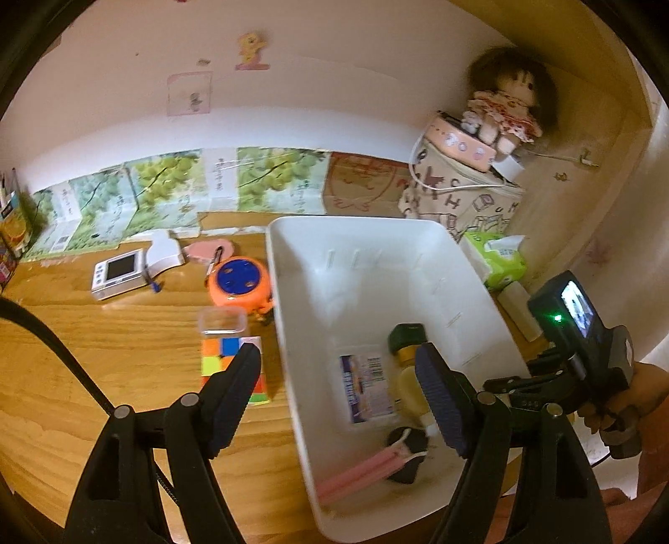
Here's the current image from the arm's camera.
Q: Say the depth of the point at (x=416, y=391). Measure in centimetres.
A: 21.9 centimetres
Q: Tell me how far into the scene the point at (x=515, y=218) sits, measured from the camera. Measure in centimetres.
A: 39.7 centimetres
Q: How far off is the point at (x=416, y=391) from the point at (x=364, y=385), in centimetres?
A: 5.1 centimetres
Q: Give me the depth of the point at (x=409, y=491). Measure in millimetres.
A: 186 millimetres
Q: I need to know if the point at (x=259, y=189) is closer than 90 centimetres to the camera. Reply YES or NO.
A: YES
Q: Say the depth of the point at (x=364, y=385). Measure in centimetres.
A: 22.9 centimetres
